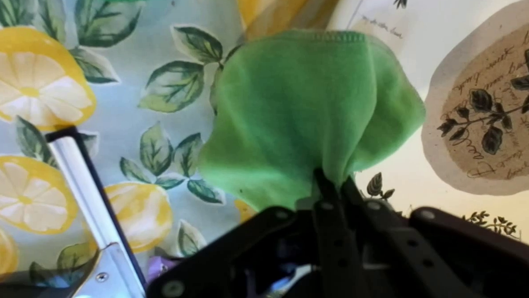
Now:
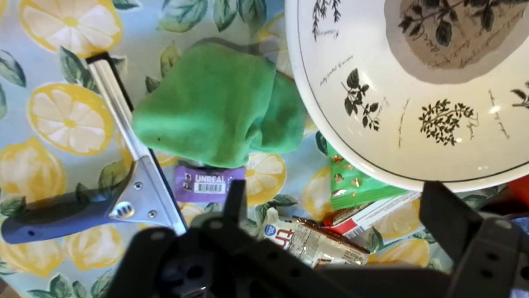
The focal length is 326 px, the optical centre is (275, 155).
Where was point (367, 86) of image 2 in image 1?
[392, 191]
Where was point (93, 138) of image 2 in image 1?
[53, 217]
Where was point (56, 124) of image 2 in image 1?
[8, 200]
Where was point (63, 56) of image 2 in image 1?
[20, 126]
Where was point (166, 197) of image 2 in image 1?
[137, 286]
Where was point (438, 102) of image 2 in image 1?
[474, 214]
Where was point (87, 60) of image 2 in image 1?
[48, 136]
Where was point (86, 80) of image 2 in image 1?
[47, 155]
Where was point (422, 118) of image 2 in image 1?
hidden
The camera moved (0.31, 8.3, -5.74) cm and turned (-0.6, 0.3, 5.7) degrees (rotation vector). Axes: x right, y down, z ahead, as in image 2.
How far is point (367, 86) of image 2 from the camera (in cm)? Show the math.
In image 1: (392, 191)
Lens distortion: small
Corrected for the turn = (392, 191) rotated by (0.6, -0.3, -5.7) degrees = (393, 176)
Parallax in y = 176 - 86 = 90 px
Pixels from centre = 176 - 155 = 21 px
Depth = (focal length × move down - pixels from centre × move ahead) / parallax = (326 × 8.3 - 21 × (-5.74)) / 90 = (2705.8 - (-120.54)) / 90 = 2826.34 / 90 = 31.4 cm
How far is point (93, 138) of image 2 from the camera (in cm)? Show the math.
In image 1: (53, 217)
Lens distortion: small
Corrected for the turn = (53, 217) rotated by (0.6, -0.3, -5.7) degrees = (58, 236)
Parallax in y = 236 - 138 = 98 px
Pixels from centre = 236 - 155 = 81 px
Depth = (focal length × move down - pixels from centre × move ahead) / parallax = (326 × 8.3 - 81 × (-5.74)) / 98 = (2705.8 - (-464.94)) / 98 = 3170.74 / 98 = 32.4 cm
